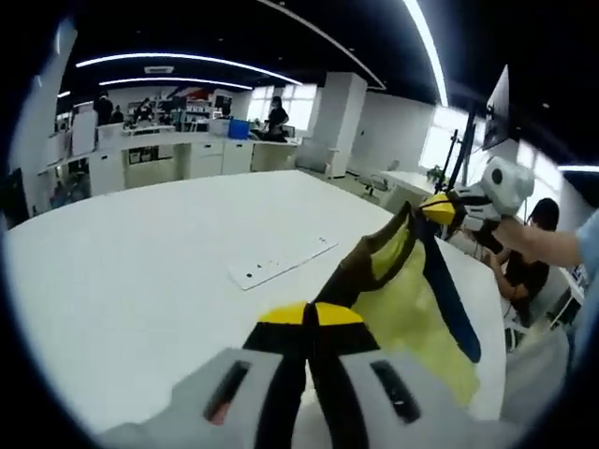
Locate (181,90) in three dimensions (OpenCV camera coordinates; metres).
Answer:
(-4.289, -4.355, 4.489)

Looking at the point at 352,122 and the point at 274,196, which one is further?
the point at 352,122

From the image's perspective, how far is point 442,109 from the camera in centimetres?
343.6

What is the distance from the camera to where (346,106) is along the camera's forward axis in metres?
3.716

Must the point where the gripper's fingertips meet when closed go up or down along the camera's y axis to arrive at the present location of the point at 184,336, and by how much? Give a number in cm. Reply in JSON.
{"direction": "down", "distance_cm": 11.0}

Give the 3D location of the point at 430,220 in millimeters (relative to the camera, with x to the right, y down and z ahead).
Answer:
(183, 0, 258)

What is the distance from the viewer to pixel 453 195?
251mm

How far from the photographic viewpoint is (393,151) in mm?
4430

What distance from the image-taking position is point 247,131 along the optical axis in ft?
7.235

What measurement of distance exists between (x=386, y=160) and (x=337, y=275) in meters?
5.093

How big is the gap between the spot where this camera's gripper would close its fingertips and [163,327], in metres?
0.240

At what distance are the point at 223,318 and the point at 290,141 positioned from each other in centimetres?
292.0

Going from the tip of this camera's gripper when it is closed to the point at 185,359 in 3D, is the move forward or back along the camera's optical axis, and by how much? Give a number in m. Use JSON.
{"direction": "forward", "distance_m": 0.043}

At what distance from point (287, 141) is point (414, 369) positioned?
299.5 centimetres

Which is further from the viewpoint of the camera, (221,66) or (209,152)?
(221,66)

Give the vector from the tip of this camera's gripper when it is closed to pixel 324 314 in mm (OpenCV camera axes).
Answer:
(11, 1, -25)

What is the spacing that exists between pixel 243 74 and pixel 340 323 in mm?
7003

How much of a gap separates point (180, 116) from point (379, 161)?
5.503 meters

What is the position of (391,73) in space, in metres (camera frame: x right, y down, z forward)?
(1.815, -3.218, 3.160)

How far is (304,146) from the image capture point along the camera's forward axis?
9.189ft

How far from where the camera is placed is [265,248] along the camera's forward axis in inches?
16.84

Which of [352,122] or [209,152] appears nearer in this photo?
[209,152]

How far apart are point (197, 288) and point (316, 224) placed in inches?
15.09

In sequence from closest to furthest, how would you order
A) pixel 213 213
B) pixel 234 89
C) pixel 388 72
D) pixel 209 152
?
pixel 213 213
pixel 209 152
pixel 388 72
pixel 234 89

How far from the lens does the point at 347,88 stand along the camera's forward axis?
3570 millimetres

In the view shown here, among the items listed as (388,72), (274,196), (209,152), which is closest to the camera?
(274,196)

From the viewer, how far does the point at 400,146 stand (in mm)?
4305
